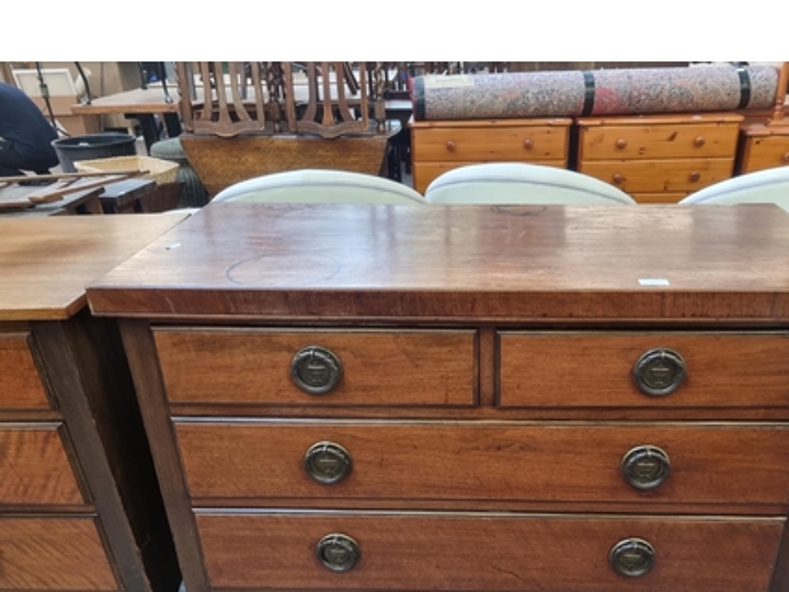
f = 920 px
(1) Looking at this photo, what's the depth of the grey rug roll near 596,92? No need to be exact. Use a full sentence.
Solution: Measured from the camera, the grey rug roll near 596,92 is 3.7 m away.
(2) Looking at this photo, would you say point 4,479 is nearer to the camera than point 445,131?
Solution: Yes
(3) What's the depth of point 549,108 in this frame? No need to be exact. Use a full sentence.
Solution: Seen from the camera, point 549,108 lies at a depth of 3.8 m.
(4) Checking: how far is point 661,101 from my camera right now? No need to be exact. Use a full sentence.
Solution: Point 661,101 has a depth from the camera of 3.8 m.
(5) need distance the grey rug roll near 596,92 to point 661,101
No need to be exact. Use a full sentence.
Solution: The Euclidean distance from the grey rug roll near 596,92 to point 661,101 measures 0.3 m.
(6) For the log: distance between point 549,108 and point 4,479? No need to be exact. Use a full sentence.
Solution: The 3D distance between point 549,108 and point 4,479 comes to 2.8 m.
